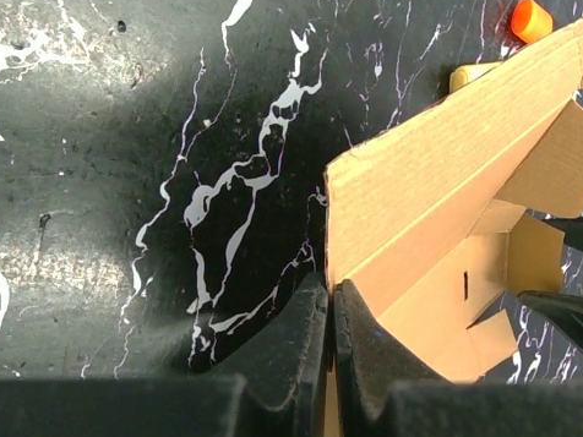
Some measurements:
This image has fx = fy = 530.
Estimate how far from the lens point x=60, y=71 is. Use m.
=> Approximately 0.204 m.
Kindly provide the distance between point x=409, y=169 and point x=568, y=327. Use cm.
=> Approximately 29.4 cm.
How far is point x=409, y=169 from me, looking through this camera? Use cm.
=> Approximately 16.1 cm.
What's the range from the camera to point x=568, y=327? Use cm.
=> Approximately 37.8 cm.
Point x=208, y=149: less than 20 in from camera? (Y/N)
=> Y.
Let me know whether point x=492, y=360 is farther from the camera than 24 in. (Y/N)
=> N.
